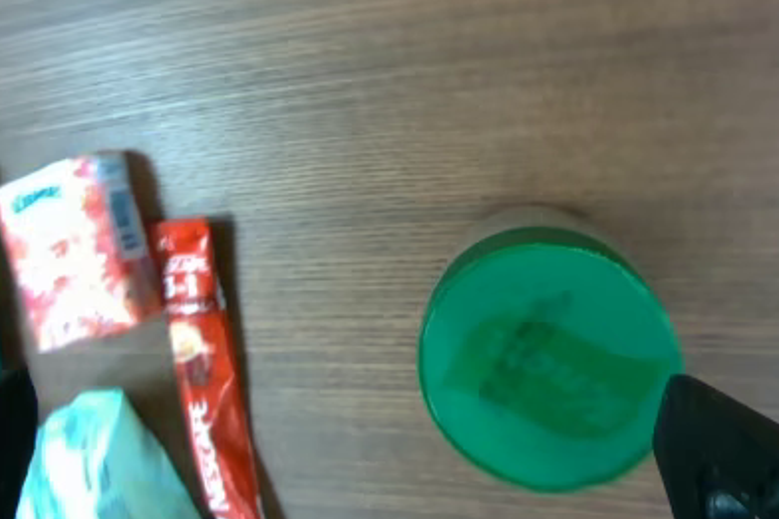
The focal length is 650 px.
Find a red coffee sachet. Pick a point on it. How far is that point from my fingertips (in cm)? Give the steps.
Where the fingertips would meet: at (344, 405), depth ≈ 9.5 cm
Red coffee sachet: at (213, 400), depth ≈ 27.0 cm
Ahead = object depth − fingertip depth = 27.0 − 9.5 = 17.5 cm
Right of the fingertips ≈ -5.5 cm
Down from the fingertips ≈ 6.2 cm
Straight-line distance = √(ahead² + right² + down²) = √(17.5² + (-5.5)² + 6.2²) = 19.4 cm
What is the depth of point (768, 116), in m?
0.22
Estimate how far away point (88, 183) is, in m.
0.27
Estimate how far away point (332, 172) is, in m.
0.27
